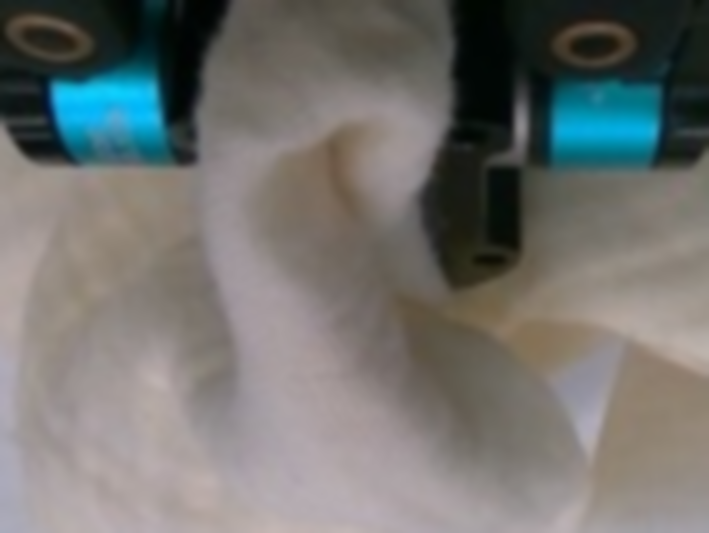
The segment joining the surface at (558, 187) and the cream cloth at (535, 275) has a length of 1.1 cm.
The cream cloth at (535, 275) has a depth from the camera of 10.3 cm.
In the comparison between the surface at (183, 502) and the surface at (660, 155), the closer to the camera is the surface at (660, 155).
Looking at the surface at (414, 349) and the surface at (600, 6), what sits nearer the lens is the surface at (600, 6).
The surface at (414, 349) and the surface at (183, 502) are 3.7 cm apart.
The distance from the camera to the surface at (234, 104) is 7.9 cm.
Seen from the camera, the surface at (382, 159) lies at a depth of 8.4 cm.
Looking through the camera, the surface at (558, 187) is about 10.7 cm away.
